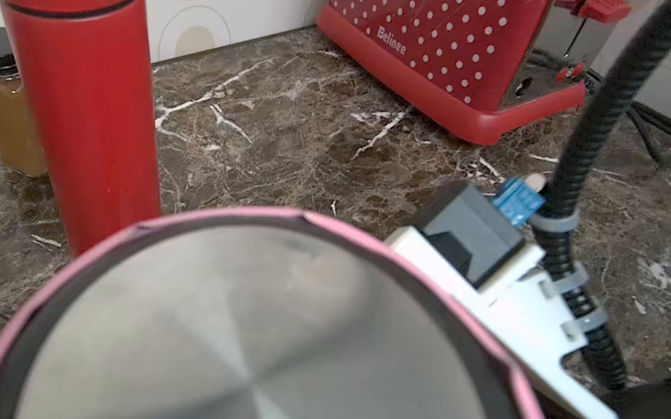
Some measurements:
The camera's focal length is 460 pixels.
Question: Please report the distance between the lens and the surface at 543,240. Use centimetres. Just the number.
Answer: 19.2

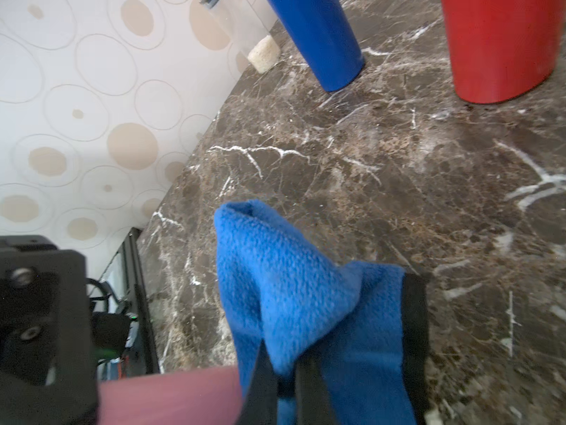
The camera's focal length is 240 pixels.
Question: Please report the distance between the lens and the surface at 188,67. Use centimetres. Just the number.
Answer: 57.7

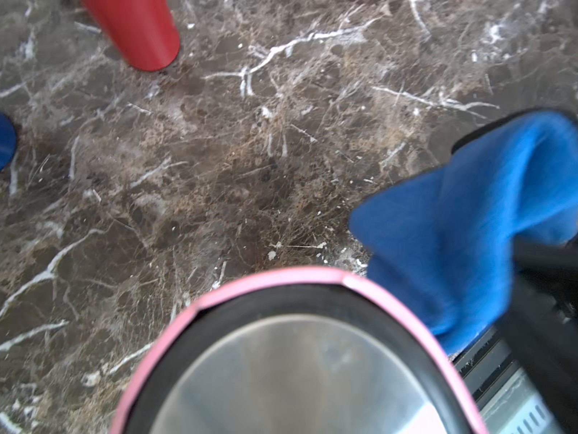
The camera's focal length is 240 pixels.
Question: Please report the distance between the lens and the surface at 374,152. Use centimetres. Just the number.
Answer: 28.7

